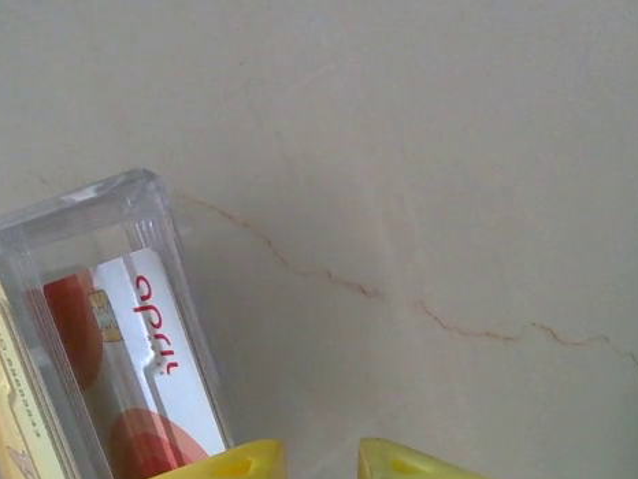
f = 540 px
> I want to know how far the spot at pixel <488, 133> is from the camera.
155 millimetres.
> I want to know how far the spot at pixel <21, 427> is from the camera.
117 millimetres.
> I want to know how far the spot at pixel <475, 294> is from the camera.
156 millimetres.
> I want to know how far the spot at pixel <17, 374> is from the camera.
108 millimetres.
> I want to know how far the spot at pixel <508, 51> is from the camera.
154 millimetres.
